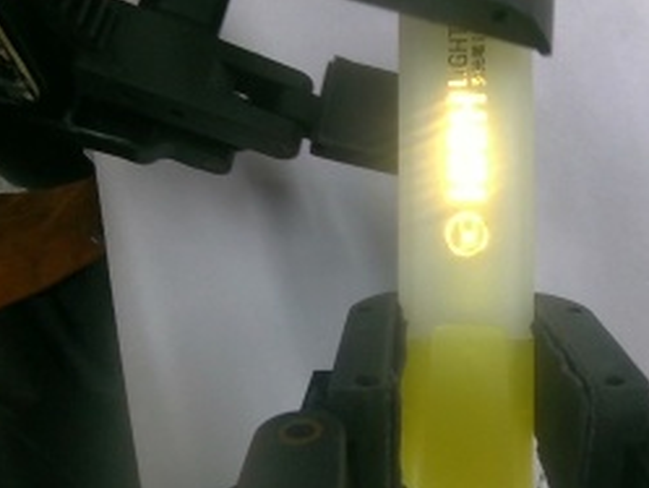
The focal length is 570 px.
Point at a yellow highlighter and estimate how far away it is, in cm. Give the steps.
Pixel: (465, 76)
Opposite edges: (400, 293), (533, 293)
Span in pixels = 533 - 400 = 133 px
Real span ≈ 2.0 cm
Depth = focal length × real span / span in pixels = 570 × 2.0 / 133 = 8.6 cm
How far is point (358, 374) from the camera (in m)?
0.070
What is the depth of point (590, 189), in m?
0.169
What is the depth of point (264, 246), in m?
0.182
